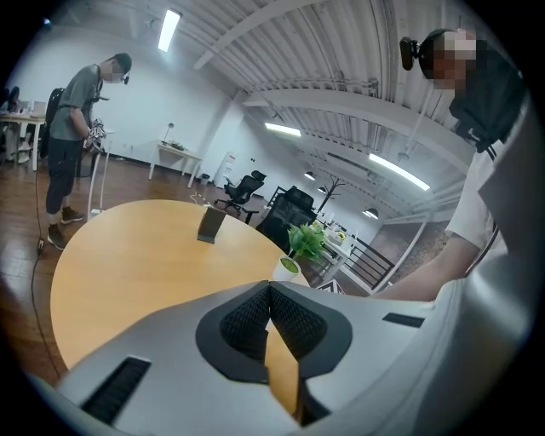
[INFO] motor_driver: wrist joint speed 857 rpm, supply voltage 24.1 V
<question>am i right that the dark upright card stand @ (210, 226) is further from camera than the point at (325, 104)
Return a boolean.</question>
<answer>false</answer>
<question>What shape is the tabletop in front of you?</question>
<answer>Rounded, like a circle or oval</answer>
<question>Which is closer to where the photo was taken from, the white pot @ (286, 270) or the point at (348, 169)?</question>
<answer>white pot @ (286, 270)</answer>
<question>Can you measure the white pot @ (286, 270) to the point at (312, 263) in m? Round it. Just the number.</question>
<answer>2.6</answer>
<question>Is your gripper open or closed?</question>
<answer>My gripper is closed, with its fingertips meeting.</answer>
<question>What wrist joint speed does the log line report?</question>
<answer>The log line reports a wrist joint speed of 857 rpm.</answer>
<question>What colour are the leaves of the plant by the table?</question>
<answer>The leaves are green.</answer>
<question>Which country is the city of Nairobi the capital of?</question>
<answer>Nairobi is the capital of Kenya.</answer>
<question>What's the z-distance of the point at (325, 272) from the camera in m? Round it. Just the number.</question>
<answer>2.6</answer>
